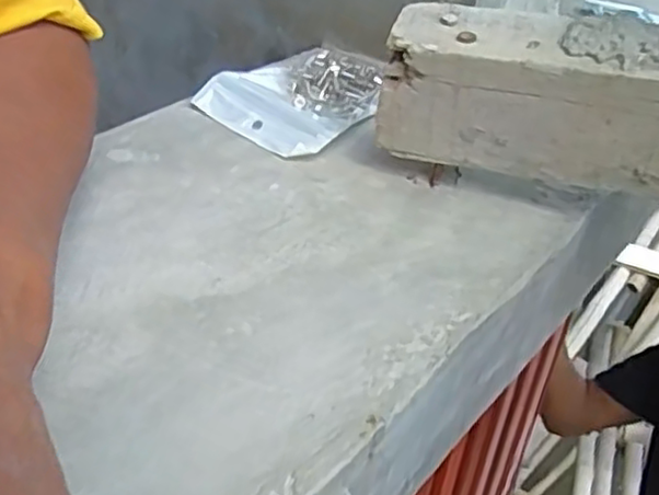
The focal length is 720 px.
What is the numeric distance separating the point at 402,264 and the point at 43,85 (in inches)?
5.81

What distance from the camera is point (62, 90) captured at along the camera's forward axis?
0.248m

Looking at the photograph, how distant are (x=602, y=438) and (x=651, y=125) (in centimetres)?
262.2

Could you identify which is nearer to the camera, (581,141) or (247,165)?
(581,141)

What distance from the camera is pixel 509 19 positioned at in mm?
290

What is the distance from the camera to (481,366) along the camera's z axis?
0.928 ft

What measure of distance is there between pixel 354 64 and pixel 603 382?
0.999 metres

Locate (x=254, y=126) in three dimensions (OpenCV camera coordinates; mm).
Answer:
(-38, -61, 354)

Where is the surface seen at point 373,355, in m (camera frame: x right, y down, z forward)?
(0.014, 0.034, 0.239)

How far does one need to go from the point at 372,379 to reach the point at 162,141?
17.0 cm

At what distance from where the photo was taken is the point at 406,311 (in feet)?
0.841

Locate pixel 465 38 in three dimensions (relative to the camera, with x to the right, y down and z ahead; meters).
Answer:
(0.054, -0.084, 0.283)

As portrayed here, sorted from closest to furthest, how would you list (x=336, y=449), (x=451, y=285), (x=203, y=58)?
(x=336, y=449)
(x=451, y=285)
(x=203, y=58)

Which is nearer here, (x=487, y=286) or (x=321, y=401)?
(x=321, y=401)

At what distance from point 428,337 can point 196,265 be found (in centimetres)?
8.8

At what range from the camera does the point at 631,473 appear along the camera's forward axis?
2.521 meters

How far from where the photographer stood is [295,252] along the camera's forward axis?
0.280m

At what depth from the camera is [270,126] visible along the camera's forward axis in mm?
349

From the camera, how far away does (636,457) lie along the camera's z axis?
252.9cm

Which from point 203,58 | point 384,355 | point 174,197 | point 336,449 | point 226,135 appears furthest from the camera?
point 203,58

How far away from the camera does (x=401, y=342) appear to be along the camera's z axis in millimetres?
244

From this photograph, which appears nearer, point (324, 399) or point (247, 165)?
point (324, 399)

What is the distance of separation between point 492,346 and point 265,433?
109mm
